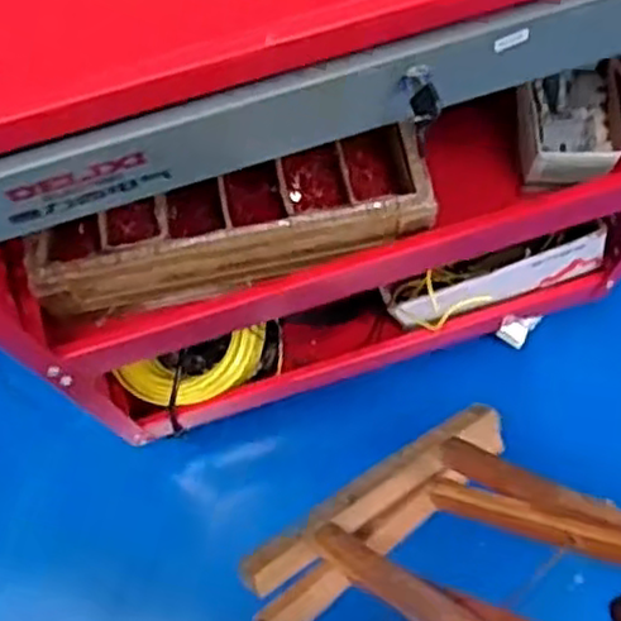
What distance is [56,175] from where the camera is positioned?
511mm

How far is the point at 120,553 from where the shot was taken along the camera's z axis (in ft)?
4.072

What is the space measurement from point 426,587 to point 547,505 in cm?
13.6

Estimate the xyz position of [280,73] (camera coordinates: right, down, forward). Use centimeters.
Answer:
(-1.8, -14.2, 50.8)

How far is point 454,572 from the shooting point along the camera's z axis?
76.5 cm

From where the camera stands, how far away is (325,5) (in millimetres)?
504

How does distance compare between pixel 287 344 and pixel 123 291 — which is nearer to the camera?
pixel 123 291

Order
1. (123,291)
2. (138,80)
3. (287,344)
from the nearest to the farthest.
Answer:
(138,80) → (123,291) → (287,344)

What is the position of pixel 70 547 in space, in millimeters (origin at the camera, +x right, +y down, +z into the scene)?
(-345, 337, 1268)

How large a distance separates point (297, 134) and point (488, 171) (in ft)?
1.288

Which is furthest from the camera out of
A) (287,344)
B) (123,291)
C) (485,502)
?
(287,344)

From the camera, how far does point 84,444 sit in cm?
130.5

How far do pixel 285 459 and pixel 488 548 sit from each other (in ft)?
1.774

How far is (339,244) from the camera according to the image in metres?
0.838

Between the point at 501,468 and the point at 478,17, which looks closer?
the point at 478,17

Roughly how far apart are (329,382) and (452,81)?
0.736 m

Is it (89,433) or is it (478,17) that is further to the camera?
(89,433)

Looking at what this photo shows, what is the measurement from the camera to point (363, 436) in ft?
4.102

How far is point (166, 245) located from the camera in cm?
79.9

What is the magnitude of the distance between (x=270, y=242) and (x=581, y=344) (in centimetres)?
65.4

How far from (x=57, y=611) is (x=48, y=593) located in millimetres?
28

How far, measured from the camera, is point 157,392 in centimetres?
113.2

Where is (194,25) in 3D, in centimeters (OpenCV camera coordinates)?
(-6.9, -16.9, 50.0)
